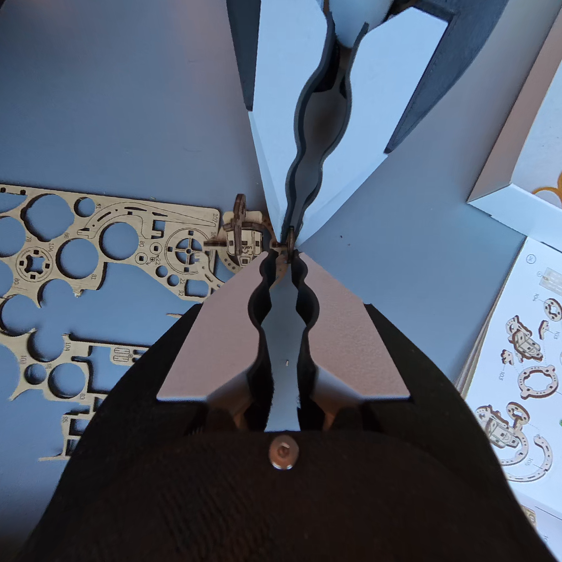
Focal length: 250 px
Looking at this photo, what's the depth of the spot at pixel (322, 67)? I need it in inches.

3.6

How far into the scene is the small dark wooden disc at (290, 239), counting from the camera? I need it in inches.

5.5

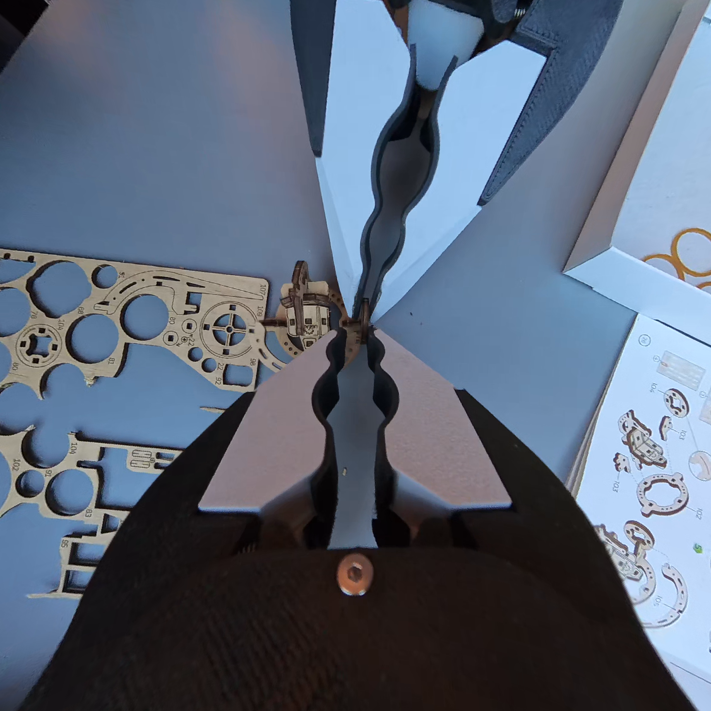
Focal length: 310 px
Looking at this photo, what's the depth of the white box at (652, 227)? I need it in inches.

6.8

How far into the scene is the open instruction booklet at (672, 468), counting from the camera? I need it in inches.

6.2

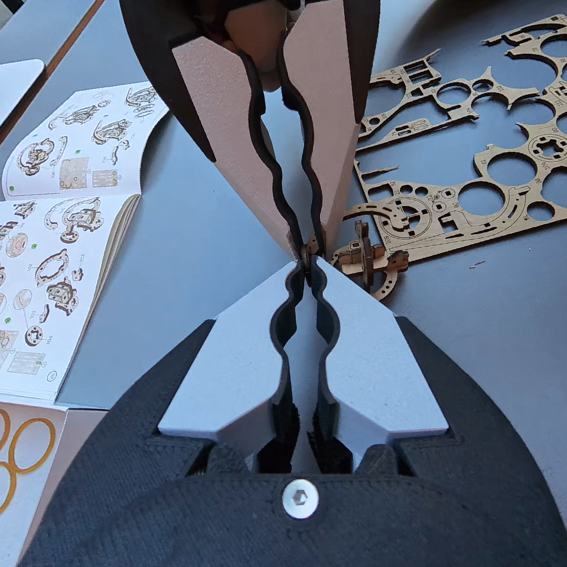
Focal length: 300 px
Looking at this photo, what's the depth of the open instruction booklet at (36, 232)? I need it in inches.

9.7

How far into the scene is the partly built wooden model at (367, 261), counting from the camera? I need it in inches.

5.4

